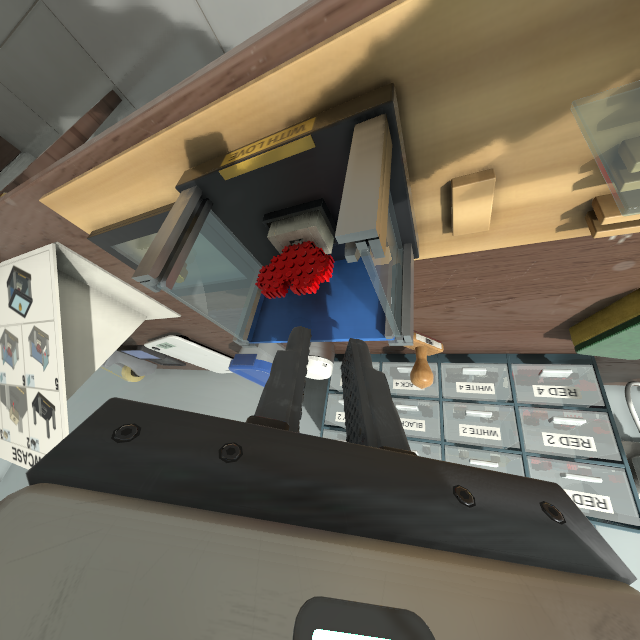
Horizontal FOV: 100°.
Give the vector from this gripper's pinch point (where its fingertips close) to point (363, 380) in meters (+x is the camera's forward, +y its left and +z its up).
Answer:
(-0.039, -0.015, -0.010)

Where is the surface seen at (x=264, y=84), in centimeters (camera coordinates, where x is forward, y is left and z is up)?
(14.6, 3.0, 12.9)

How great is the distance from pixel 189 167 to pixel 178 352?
21.32 inches

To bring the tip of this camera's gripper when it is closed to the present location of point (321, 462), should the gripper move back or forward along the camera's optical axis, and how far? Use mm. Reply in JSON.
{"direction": "back", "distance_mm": 95}

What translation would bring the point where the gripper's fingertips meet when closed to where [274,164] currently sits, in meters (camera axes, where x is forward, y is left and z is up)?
(0.013, 0.032, 0.112)

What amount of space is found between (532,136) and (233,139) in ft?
0.58

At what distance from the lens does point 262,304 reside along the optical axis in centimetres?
24.8

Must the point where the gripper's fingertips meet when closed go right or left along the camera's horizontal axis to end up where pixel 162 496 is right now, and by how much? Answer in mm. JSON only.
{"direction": "left", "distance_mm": 30}

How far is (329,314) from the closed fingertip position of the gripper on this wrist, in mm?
62

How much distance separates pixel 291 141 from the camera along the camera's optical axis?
15.2 centimetres

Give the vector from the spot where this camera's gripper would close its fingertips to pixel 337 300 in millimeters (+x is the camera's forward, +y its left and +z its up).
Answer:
(62, -10, 32)

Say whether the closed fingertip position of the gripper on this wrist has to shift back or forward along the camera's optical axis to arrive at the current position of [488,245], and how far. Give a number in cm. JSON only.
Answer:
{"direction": "forward", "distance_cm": 6.8}

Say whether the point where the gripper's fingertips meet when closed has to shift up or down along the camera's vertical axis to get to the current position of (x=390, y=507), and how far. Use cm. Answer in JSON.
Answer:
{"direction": "down", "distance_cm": 2.0}

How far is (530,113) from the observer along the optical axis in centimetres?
13.9

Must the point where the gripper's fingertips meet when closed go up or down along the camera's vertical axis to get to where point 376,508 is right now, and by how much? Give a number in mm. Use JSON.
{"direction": "down", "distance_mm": 20}

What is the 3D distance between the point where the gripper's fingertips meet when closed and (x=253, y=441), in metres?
0.10

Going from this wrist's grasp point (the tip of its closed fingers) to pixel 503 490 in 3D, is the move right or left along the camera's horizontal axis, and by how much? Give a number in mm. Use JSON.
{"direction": "right", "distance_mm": 38}

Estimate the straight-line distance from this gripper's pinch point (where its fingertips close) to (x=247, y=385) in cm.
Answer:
67.6

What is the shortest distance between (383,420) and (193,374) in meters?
0.91

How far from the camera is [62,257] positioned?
1.176ft
